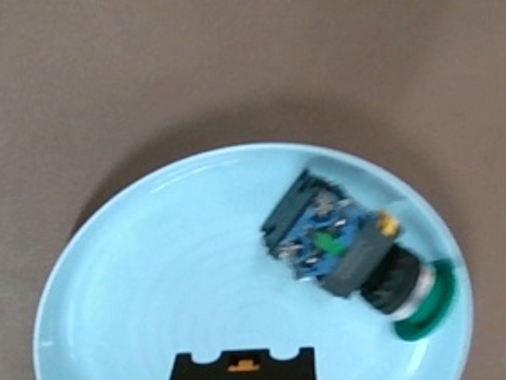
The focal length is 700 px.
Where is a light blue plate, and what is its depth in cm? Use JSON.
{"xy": [165, 275], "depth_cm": 29.5}
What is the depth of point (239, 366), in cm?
14.9
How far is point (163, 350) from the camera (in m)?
0.310
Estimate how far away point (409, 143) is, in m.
0.292
